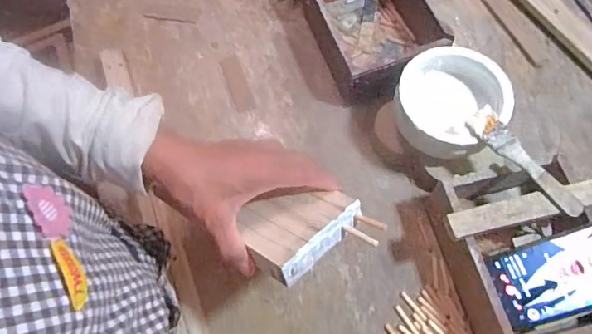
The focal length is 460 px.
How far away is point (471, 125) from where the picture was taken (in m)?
0.505

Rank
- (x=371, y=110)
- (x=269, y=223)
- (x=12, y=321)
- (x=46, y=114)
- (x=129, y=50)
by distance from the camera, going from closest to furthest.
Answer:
(x=12, y=321), (x=46, y=114), (x=269, y=223), (x=371, y=110), (x=129, y=50)

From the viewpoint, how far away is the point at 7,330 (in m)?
0.232

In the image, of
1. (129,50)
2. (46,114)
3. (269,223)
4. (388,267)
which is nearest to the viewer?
(46,114)

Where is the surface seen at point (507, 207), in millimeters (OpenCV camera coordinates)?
(216, 41, 477)

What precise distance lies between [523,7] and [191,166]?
57.2 centimetres

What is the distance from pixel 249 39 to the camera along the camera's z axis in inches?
27.71

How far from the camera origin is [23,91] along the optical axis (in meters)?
0.365

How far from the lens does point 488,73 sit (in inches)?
20.89

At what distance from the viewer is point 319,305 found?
0.553m

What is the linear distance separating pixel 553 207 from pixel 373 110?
0.843ft

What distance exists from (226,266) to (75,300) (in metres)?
0.301

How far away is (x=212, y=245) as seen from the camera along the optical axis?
1.874ft

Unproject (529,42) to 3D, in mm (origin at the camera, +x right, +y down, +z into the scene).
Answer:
(341, -181, 679)

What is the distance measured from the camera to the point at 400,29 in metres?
0.675

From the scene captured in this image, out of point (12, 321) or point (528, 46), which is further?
point (528, 46)

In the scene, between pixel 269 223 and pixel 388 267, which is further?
pixel 388 267

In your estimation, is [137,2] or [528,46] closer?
[528,46]

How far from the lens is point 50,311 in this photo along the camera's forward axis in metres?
0.256

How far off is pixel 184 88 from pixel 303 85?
17.4cm

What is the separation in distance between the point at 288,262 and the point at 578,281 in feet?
0.984

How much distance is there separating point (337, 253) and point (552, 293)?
22.9cm

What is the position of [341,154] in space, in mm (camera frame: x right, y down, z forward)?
(61, -16, 627)
